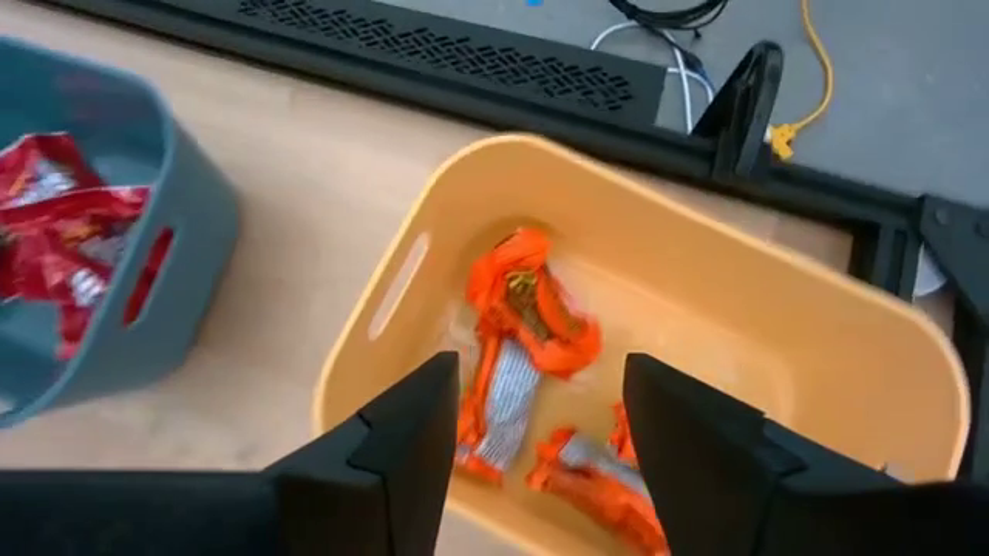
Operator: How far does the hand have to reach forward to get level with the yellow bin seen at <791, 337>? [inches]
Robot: 4.1 in.
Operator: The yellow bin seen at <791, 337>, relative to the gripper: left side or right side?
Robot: Right.
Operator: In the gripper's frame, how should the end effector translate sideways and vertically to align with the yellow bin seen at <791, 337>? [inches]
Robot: Right: 4.8 in, then down: 1.8 in.
